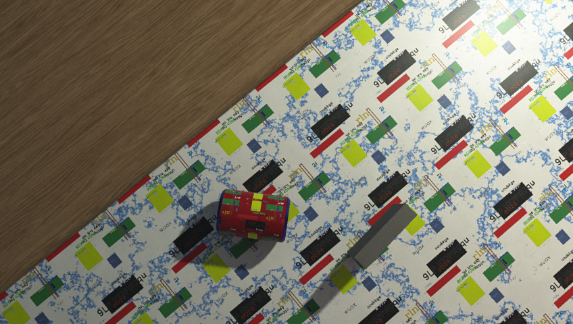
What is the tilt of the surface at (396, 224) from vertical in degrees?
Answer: Roughly 90°
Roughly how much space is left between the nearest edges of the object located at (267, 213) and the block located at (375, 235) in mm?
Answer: Roughly 107 mm
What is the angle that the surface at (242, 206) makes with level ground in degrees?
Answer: Roughly 20°
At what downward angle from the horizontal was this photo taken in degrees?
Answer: Roughly 84°
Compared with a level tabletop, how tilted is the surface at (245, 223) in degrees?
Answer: Roughly 20°
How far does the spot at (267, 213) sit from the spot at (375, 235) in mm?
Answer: Roughly 169 mm
